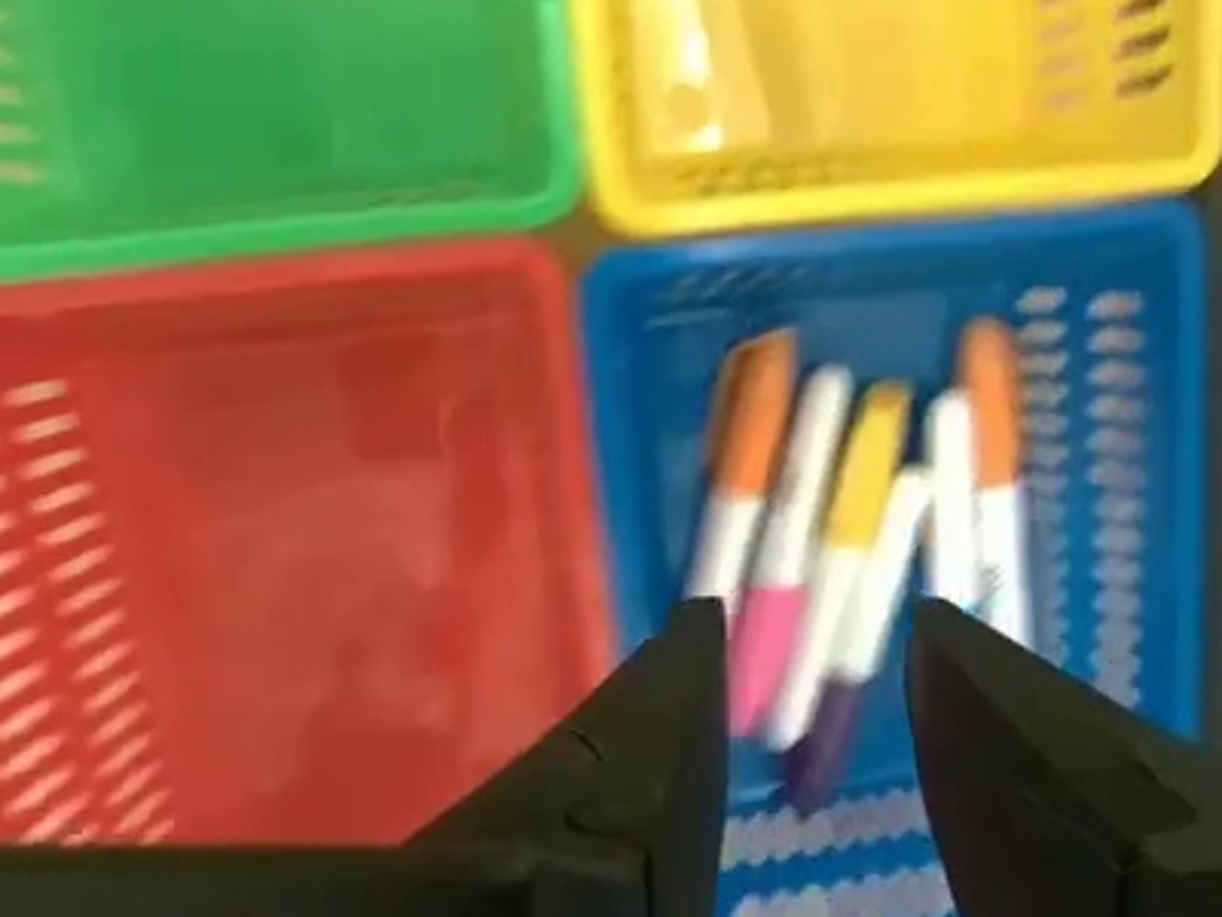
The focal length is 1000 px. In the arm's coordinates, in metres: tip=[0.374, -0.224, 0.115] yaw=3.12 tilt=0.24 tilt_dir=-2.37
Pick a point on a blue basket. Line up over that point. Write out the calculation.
Blue basket: at (1086, 521)
Where the gripper would land: (679, 442)
Error right in the image: about 0.086 m
Error up in the image: about -0.015 m
Image right, in the arm's axes = (cos(yaw), sin(yaw)) = (cos(3.12), sin(3.12)) = (-1.000, 0.022)
Image up, in the arm's axes = (-sin(yaw), cos(yaw)) = (-0.022, -1.000)
Move = error right * image right + error up * image up = 0.086 * (-1.000, 0.022) + (-0.015) * (-0.022, -1.000) = (-0.086, 0.017) m
New position = tip + move = (0.374, -0.224) + (-0.086, 0.017) = (0.288, -0.207) m
Distance to move = sqrt((-0.086)^2 + 0.017^2) = 0.088 m
Lined up before moving (within 0.02 m)? 0.088 >= 0.02, so no
